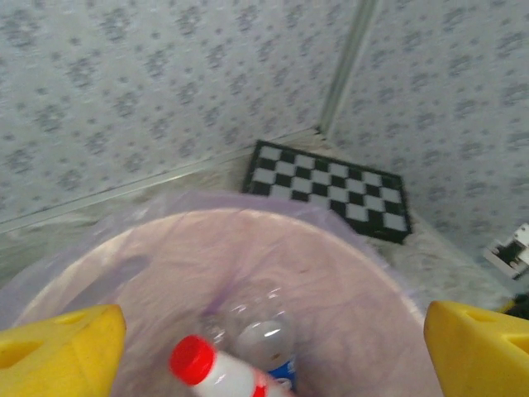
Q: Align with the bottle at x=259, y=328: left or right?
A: left
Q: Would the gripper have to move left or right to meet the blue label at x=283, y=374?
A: right
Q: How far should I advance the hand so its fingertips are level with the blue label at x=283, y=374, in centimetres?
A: 14
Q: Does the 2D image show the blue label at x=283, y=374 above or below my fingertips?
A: below
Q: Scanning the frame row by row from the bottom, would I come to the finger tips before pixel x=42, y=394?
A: no
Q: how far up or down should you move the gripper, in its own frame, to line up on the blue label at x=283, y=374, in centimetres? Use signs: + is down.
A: 21
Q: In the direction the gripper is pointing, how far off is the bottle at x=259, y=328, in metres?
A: 0.17
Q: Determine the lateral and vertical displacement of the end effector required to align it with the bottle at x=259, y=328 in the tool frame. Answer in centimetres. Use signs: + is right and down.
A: [-1, 19]
